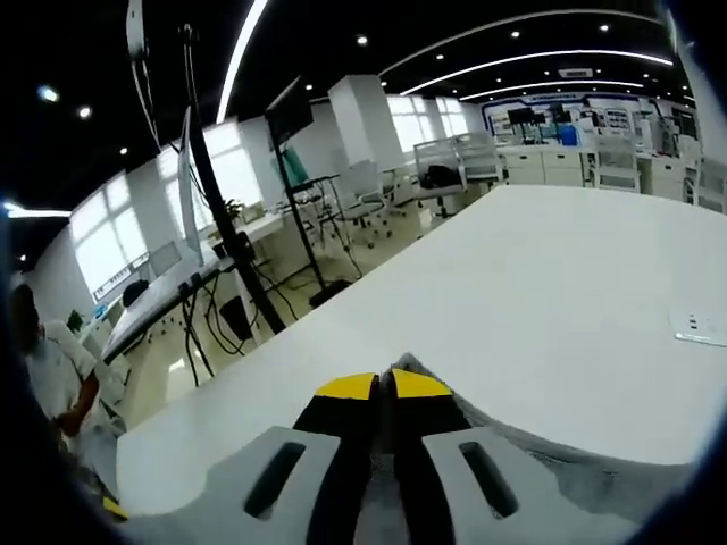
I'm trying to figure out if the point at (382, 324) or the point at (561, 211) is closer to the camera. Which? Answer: the point at (382, 324)
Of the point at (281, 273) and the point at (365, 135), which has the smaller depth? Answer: the point at (281, 273)
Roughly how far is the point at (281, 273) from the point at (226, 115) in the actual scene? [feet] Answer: 10.6 feet
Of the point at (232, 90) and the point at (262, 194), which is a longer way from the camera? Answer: the point at (262, 194)
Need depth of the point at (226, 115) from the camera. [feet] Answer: 10.2 feet
